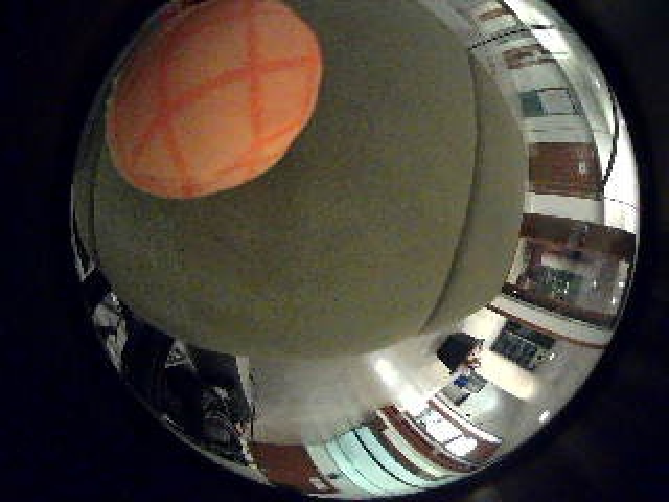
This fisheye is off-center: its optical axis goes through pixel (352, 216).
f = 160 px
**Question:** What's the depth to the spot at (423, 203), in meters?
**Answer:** Roughly 0.168 meters.

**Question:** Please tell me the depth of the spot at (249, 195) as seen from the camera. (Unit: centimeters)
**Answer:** Roughly 9.7 centimeters.

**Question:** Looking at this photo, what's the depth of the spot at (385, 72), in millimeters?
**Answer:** Roughly 131 millimeters.

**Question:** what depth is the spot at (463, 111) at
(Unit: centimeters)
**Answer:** Roughly 19.6 centimeters.

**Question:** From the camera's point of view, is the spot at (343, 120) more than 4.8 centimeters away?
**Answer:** Yes.

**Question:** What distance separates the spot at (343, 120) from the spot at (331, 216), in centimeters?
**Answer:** Roughly 8.1 centimeters.

